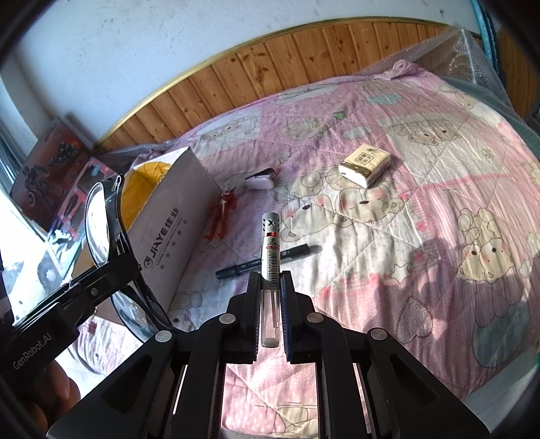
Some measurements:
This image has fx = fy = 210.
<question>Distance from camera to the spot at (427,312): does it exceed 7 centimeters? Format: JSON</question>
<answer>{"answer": true}</answer>
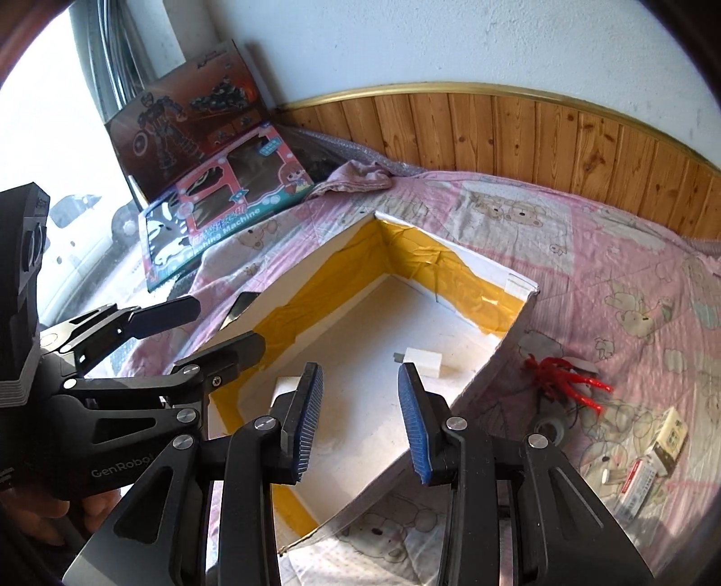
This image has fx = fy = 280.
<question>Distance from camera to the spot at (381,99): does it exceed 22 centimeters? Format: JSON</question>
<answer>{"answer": true}</answer>
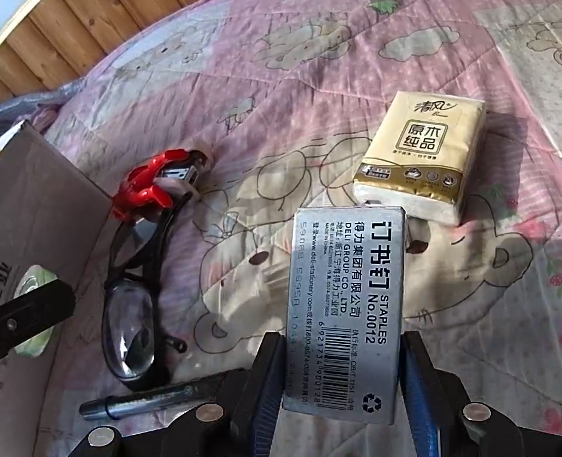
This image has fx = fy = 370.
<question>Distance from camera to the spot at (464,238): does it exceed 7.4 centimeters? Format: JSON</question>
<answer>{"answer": true}</answer>
